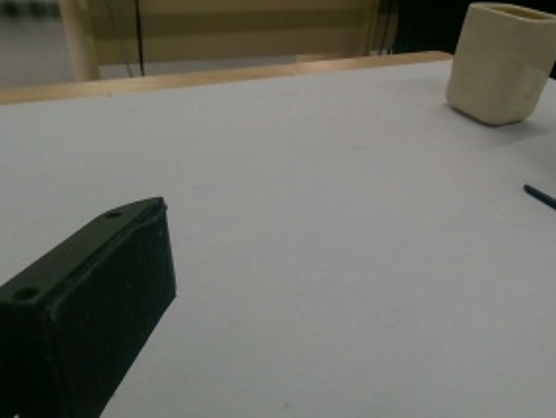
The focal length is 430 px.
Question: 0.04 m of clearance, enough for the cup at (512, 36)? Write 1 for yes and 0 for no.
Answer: 0

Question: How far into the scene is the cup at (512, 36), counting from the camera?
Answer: The cup at (512, 36) sits about 0.398 m away.

